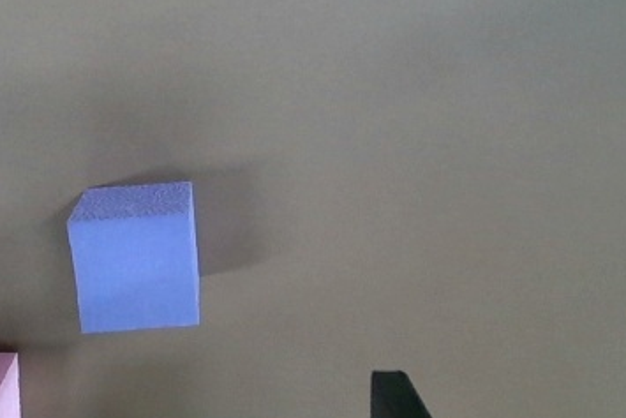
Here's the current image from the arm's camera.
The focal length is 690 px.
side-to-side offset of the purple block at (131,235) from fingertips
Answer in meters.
0.03 m left
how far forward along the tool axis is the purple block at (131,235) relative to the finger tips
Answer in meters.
0.17 m
